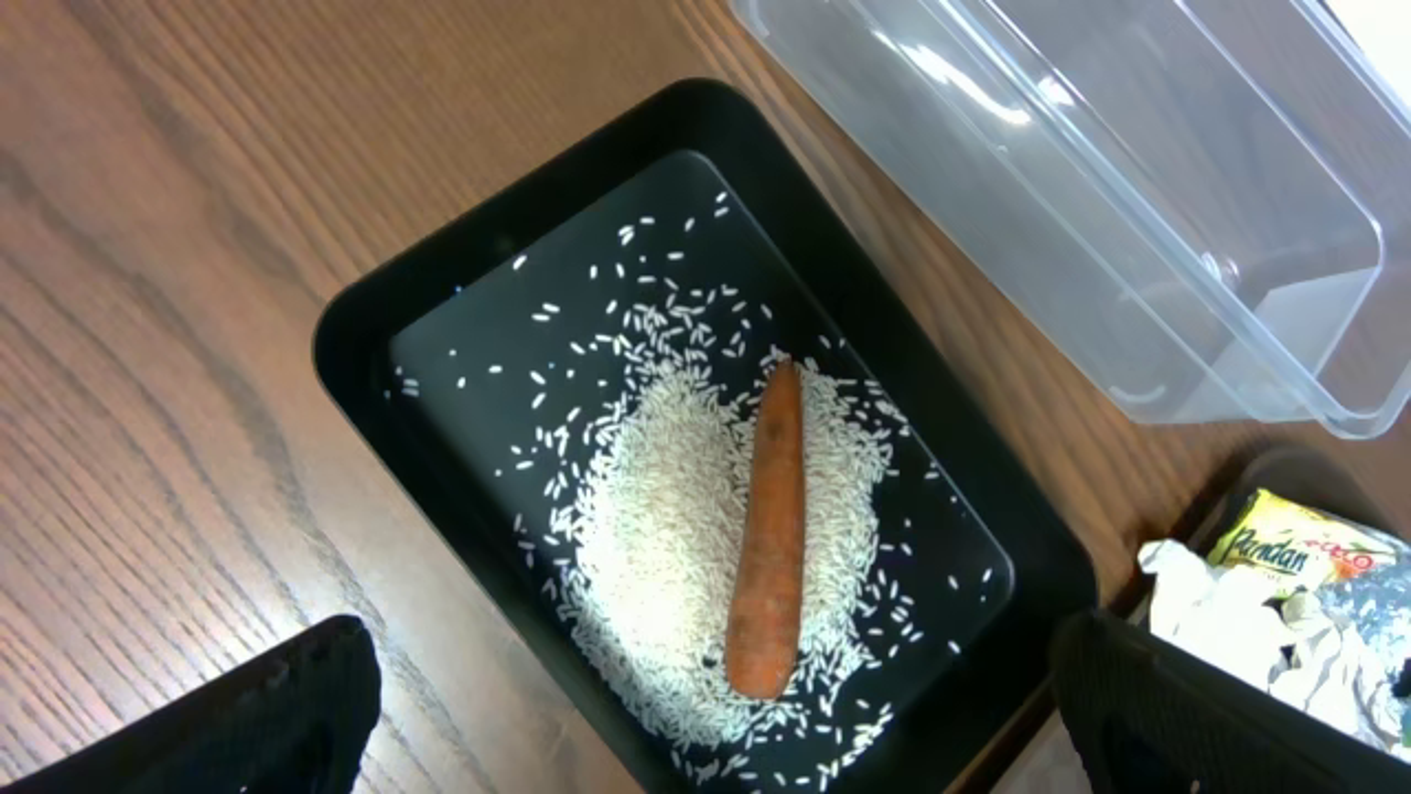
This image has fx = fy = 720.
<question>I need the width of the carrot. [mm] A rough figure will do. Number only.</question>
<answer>22</answer>
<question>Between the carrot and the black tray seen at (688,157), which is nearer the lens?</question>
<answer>carrot</answer>
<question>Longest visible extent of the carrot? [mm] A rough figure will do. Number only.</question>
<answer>127</answer>
